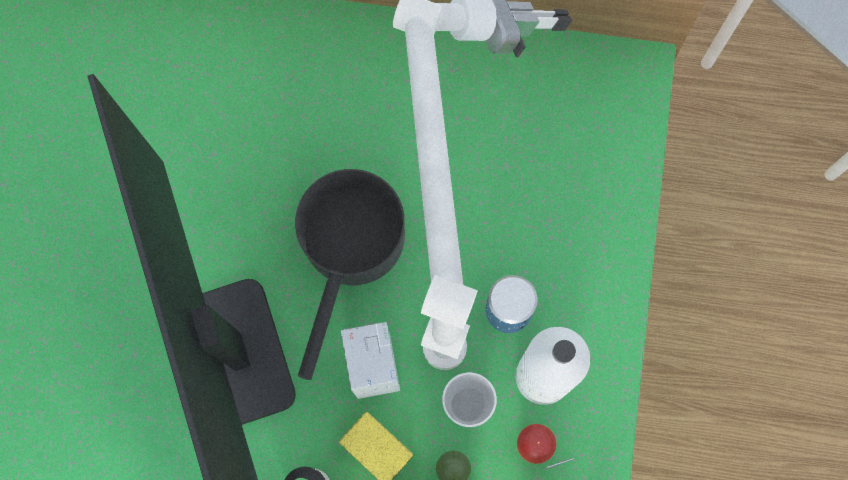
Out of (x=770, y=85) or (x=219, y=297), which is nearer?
(x=219, y=297)

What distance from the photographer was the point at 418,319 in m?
1.852

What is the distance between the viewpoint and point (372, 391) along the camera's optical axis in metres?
1.757

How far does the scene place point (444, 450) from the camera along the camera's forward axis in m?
1.805

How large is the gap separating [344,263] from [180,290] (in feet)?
1.219

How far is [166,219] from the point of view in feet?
5.382

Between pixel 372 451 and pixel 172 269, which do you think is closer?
pixel 172 269

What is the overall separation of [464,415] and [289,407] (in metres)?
0.274

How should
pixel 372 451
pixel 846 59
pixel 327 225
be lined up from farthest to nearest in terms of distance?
pixel 846 59, pixel 327 225, pixel 372 451

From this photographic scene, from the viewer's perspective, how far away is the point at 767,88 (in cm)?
268.8

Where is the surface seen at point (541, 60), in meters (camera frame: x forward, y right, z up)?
(1.948, 0.197, 0.301)

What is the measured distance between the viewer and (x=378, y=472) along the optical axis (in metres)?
1.763

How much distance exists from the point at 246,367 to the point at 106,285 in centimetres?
26.8

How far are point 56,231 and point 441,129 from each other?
2.335 feet

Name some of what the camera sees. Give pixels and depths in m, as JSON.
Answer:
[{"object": "sponge", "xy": [376, 448], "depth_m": 1.771}, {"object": "ball", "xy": [453, 466], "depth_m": 1.747}]

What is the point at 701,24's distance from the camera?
2725 millimetres

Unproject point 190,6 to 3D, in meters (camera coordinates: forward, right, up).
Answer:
(1.977, -0.398, 0.398)

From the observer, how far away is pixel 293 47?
6.423 feet
